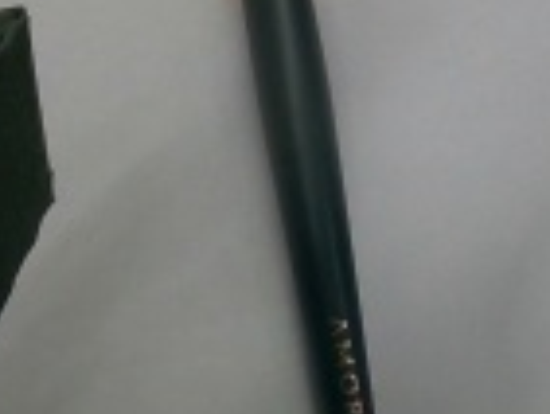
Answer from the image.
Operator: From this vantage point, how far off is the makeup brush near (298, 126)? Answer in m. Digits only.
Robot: 0.148
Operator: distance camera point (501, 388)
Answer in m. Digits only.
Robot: 0.155
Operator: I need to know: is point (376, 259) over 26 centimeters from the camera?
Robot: No
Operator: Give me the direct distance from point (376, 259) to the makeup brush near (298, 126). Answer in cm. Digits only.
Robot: 2.8
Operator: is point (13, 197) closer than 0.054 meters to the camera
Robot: No
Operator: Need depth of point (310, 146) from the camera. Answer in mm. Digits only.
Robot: 148
